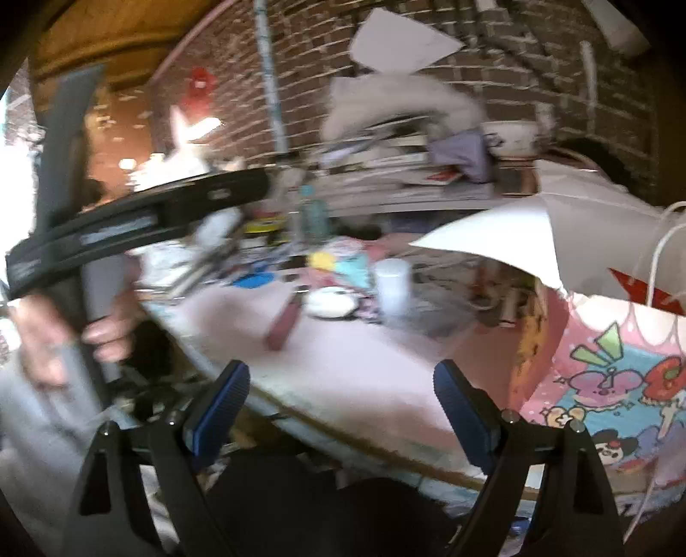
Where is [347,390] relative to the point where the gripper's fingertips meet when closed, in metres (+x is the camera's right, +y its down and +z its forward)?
(0.003, 0.050, 0.087)

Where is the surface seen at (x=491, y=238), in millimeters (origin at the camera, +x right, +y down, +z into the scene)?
(71, -25, 110)

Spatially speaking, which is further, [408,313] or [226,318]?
[226,318]

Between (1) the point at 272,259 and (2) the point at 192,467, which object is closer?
(2) the point at 192,467

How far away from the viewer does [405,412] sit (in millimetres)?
186

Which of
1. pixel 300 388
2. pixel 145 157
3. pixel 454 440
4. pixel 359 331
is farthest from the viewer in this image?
pixel 145 157

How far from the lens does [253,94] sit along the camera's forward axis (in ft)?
2.547

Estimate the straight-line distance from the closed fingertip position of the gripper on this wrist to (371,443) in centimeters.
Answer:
9.0

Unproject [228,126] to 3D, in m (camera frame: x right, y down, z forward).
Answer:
(-0.510, -0.732, 0.929)

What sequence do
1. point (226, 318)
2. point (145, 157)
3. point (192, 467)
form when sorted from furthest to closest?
1. point (145, 157)
2. point (226, 318)
3. point (192, 467)

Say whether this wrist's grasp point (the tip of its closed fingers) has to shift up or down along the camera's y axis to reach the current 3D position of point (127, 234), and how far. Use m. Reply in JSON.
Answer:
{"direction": "up", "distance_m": 0.062}

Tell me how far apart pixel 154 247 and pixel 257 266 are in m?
0.201

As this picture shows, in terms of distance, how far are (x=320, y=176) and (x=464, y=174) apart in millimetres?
306

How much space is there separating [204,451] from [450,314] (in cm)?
26.4

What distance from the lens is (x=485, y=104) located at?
0.460 metres

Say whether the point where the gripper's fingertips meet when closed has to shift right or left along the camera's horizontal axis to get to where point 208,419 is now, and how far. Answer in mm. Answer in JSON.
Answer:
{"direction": "left", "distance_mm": 47}

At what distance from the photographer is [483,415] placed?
68mm

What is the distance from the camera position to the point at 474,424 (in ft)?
0.223

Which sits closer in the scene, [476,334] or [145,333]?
[476,334]

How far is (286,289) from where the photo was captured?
37.1 cm

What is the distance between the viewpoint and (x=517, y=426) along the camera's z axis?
0.060 m

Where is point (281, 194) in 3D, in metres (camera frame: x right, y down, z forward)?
(-0.149, -0.231, 0.592)

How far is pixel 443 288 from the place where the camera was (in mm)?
312

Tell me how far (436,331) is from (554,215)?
0.530 ft

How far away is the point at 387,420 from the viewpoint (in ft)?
0.603

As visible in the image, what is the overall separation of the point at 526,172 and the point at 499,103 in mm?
366

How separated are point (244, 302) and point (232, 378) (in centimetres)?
28.0
